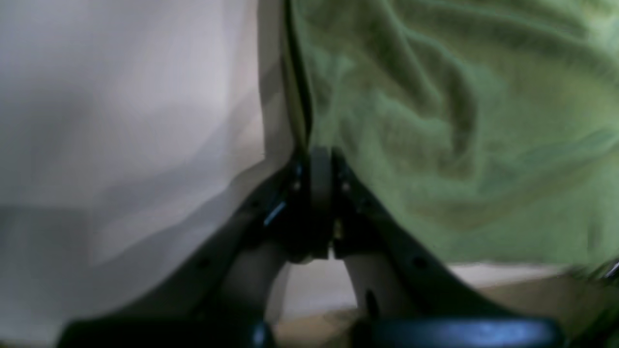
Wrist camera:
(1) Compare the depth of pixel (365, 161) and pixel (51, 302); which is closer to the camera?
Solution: pixel (51, 302)
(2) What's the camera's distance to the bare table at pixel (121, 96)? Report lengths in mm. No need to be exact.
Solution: 82
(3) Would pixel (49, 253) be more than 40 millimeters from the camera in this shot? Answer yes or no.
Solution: yes
